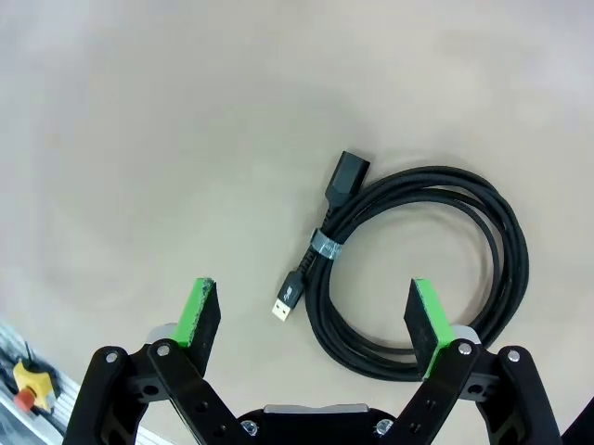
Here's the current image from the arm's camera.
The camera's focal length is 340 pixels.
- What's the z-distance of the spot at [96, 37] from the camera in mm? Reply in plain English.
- Maybe 204 millimetres.
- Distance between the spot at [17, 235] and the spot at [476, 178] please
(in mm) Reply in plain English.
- About 399 millimetres apart.
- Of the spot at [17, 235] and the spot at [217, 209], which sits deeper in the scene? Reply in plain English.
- Probably the spot at [17, 235].
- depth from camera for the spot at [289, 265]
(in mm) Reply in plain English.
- I'd estimate 221 millimetres.
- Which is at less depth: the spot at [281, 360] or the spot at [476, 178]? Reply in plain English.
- The spot at [476, 178] is the nearer one.
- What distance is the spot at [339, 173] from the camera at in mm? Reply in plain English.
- About 196 millimetres from the camera.
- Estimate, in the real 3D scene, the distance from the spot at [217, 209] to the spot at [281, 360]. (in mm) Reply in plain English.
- The distance is about 119 millimetres.
